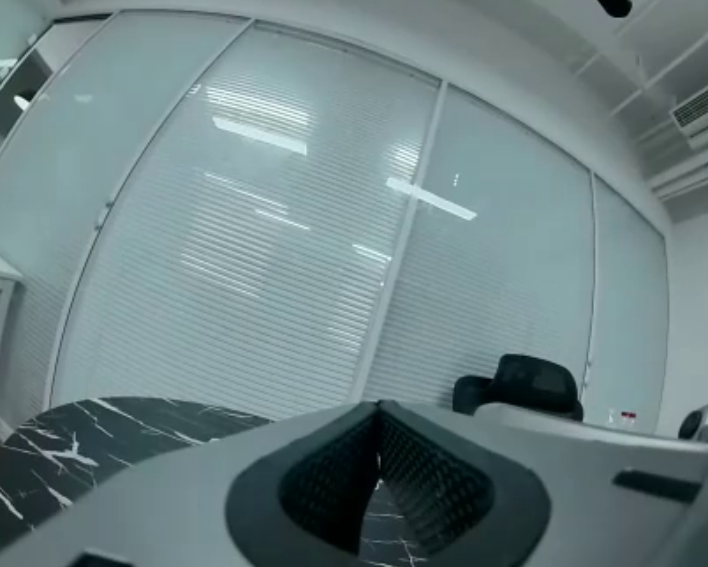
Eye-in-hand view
Answer this for the image: point (231, 252) closer to the camera than point (546, 314)? (Y/N)
Answer:
Y
Report the depth value at point (194, 266). No need to be exact.
Answer:
33 inches
is point (300, 83) closer than 30 inches to the camera
(Y/N)
Answer:
N
What's the z-distance of point (175, 293) from the camera? No need to be exact.
Answer:
32 inches
distance from camera to point (159, 340)? No need to be exact.
Answer:
31 inches
Work out how far point (531, 375) is from the camera's viewpoint. No need to be exact.
Answer:
31 inches
